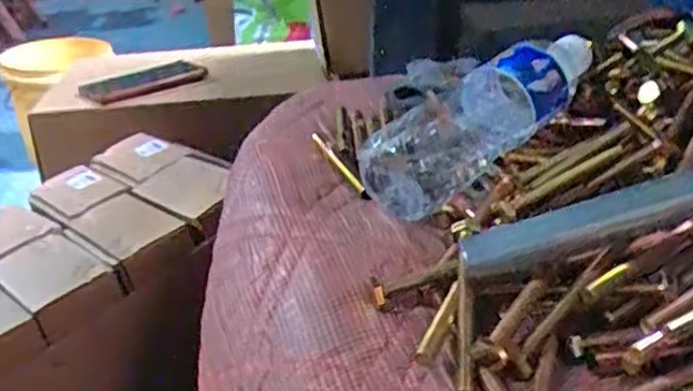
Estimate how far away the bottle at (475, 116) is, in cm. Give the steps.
Edge pixels: (372, 198), (585, 38)
True span ≈ 19.5 cm
Span in the image = √((585 - 372)² + (198 - 38)²) = 266 px
Focal length ≈ 710 px
Depth = focal length × true span / span in the image = 710 × 19.5 / 266 = 52.0 cm
